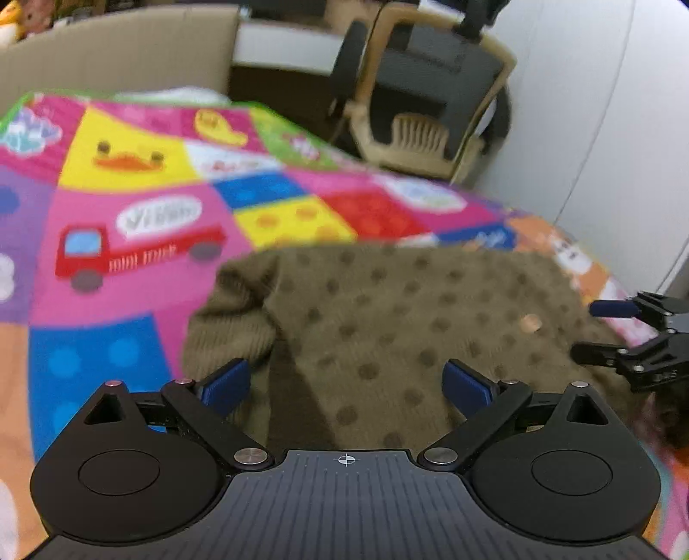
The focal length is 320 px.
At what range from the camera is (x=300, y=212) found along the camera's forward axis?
0.300 metres

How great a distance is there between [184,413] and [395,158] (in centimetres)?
93.7

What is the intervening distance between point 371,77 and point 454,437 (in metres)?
0.952

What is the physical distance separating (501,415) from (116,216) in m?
0.319

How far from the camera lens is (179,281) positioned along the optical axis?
0.675ft

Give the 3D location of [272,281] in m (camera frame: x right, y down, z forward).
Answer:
(-0.046, -0.003, 0.181)

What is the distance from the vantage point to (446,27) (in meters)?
0.618

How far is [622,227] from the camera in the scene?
0.575 m

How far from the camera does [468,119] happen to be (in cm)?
91.2

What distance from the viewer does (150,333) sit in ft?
0.552

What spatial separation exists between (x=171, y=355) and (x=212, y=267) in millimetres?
81

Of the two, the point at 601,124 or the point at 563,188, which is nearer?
the point at 601,124

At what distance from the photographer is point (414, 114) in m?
0.875

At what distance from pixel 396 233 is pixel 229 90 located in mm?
1137

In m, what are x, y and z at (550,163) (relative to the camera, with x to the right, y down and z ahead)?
(0.587, -0.370, 0.776)

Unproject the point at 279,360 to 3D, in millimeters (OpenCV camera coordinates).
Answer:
(-37, 37, 157)

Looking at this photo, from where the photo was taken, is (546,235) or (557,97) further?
(557,97)

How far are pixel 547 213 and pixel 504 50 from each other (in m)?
0.512

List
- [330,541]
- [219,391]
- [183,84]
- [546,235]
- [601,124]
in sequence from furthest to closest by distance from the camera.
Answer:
[183,84] > [601,124] > [546,235] > [219,391] > [330,541]

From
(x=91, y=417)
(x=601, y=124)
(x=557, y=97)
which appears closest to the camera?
(x=91, y=417)

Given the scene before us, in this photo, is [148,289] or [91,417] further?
[148,289]

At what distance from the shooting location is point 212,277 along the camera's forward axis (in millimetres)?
217

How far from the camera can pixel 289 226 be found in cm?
28.1
